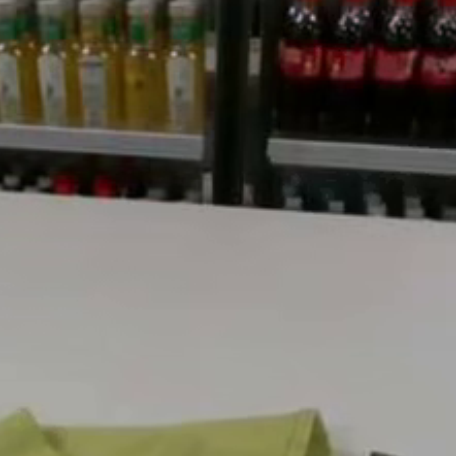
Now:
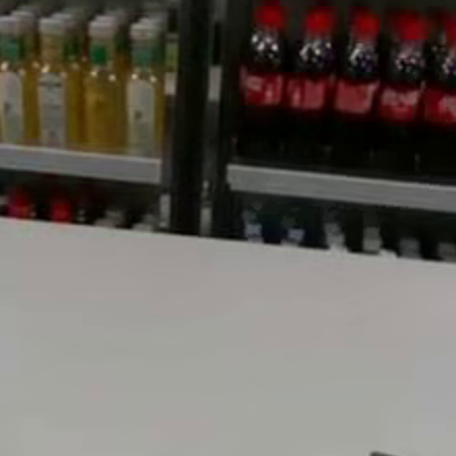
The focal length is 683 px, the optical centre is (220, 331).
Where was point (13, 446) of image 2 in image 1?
[88, 406]
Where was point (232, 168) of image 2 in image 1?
[272, 141]
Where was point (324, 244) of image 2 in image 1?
[364, 213]
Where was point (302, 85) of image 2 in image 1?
[341, 55]
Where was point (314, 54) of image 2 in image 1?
[352, 23]
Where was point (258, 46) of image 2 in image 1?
[296, 17]
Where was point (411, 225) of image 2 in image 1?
[453, 193]
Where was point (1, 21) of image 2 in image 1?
[41, 4]
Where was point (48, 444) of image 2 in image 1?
[121, 403]
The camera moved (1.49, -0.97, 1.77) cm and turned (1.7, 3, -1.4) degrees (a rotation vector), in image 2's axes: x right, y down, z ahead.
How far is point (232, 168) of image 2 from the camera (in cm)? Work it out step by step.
Same point in image 1: (272, 141)
Lens distortion: small
Corrected for the turn = (272, 141) rotated by (-1.7, -3, 1.4) degrees = (240, 164)
Disparity in x = 240 - 232 = 8 px, too small to triangulate
Depth by eye: about 106.6 cm
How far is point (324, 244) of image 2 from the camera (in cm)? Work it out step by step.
Same point in image 1: (364, 213)
Lens distortion: small
Corrected for the turn = (364, 213) rotated by (-1.7, -3, 1.4) degrees = (329, 238)
Disparity in y = 238 - 244 = -6 px, too small to triangulate
Depth by eye: about 121.6 cm
